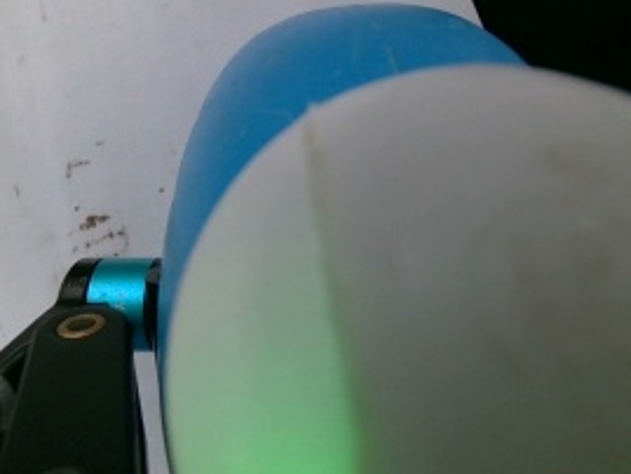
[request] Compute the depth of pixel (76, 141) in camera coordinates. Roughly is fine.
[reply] about 28 centimetres
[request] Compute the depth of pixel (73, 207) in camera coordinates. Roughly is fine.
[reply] about 27 centimetres
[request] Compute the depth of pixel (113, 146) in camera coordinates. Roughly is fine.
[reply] about 28 centimetres
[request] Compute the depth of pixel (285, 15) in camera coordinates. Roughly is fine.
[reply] about 29 centimetres
